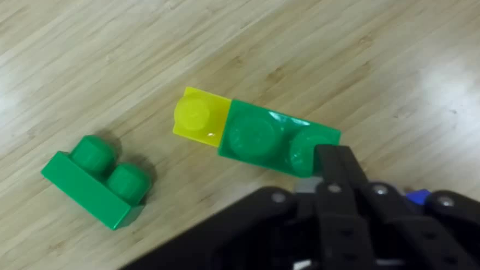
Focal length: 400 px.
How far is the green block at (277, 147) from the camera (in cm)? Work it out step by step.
Real size ≈ 3.0 cm
Opposite edges: (272, 168), (287, 115)
Size in the image = √((287 − 272)² + (168 − 115)²) = 55 px
Depth = focal length × real size ÷ size in the image = 400 × 3.0 ÷ 55 = 21.8 cm
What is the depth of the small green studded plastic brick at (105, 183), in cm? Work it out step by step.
Real size ≈ 6.2 cm
Opposite edges: (67, 153), (140, 211)
Size in the image = √((140 − 67)² + (211 − 153)²) = 93 px
Depth = focal length × real size ÷ size in the image = 400 × 6.2 ÷ 93 = 26.7 cm
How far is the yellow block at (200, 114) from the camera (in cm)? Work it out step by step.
Real size ≈ 3.0 cm
Opposite edges: (193, 140), (207, 92)
Size in the image = √((207 − 193)² + (140 − 92)²) = 50 px
Depth = focal length × real size ÷ size in the image = 400 × 3.0 ÷ 50 = 24.0 cm
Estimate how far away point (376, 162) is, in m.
0.28
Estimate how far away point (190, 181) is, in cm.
28.6
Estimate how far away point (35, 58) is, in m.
0.30
